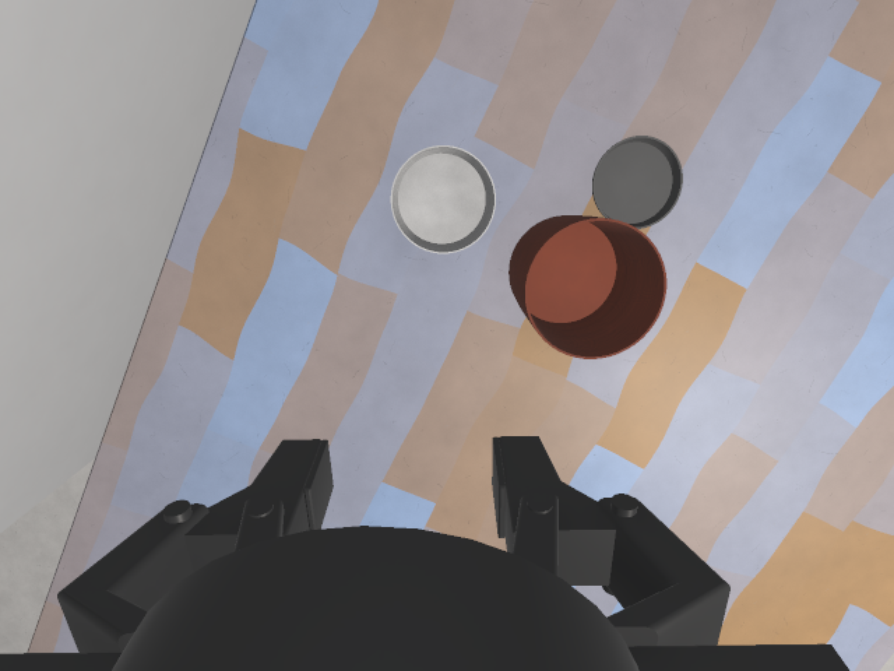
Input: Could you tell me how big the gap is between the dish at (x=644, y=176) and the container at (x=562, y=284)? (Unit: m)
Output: 0.006
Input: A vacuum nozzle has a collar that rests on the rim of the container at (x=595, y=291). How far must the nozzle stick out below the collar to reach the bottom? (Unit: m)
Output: 0.103
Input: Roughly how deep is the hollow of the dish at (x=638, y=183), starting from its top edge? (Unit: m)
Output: 0.011
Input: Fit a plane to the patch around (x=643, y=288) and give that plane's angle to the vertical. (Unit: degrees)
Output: 1
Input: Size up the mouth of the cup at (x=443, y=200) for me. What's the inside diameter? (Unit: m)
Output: 0.079
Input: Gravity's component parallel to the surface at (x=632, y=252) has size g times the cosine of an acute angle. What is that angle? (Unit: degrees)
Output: 1
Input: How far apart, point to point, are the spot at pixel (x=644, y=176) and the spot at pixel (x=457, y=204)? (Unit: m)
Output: 0.167
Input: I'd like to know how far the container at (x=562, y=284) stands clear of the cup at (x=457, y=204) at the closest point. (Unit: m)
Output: 0.036
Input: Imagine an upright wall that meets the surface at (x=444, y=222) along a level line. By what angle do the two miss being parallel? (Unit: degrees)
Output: 90
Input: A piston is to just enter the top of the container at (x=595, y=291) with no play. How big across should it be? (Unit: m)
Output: 0.102
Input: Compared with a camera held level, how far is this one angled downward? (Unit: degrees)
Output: 75
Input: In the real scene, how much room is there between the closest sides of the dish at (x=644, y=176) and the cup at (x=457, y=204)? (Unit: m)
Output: 0.091
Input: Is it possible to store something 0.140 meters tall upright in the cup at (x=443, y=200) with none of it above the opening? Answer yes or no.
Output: No
